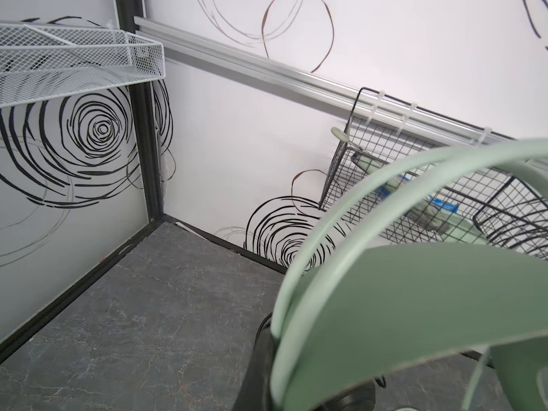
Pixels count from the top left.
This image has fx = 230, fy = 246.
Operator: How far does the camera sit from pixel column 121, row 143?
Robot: The camera is 20.3 in from pixel column 121, row 143.
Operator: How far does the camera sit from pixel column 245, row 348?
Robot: The camera is 17.4 in from pixel column 245, row 348.
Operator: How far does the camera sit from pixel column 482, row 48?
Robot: The camera is 12.2 in from pixel column 482, row 48.
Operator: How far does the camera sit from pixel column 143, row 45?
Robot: The camera is 15.3 in from pixel column 143, row 45.
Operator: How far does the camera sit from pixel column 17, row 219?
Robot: The camera is 15.0 in from pixel column 17, row 219.
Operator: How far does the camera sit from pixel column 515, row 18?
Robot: The camera is 11.3 in from pixel column 515, row 18.
